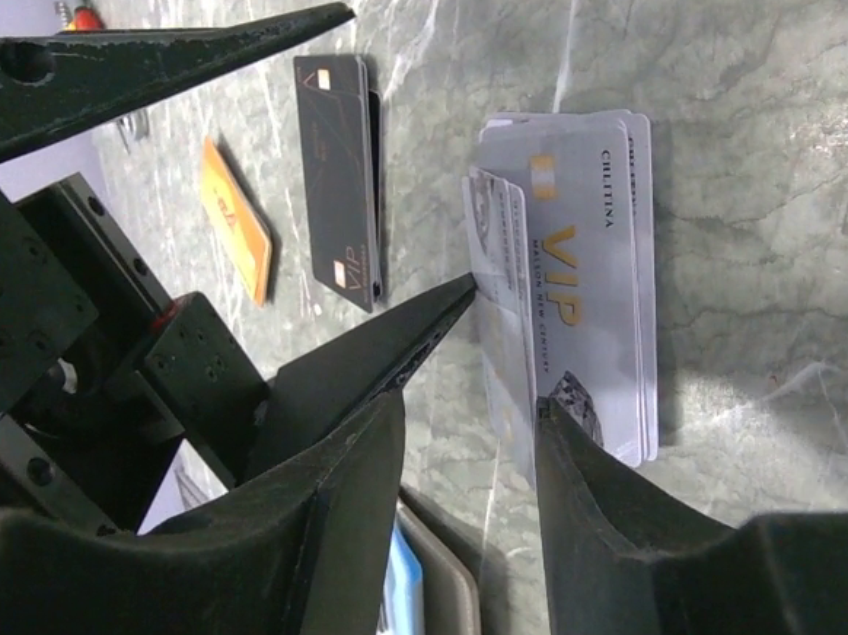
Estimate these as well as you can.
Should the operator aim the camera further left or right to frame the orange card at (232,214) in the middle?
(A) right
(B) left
(B)
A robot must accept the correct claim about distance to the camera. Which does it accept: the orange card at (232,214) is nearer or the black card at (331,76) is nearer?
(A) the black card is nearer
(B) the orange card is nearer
(A)
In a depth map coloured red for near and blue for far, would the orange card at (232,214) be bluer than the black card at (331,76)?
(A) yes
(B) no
(A)
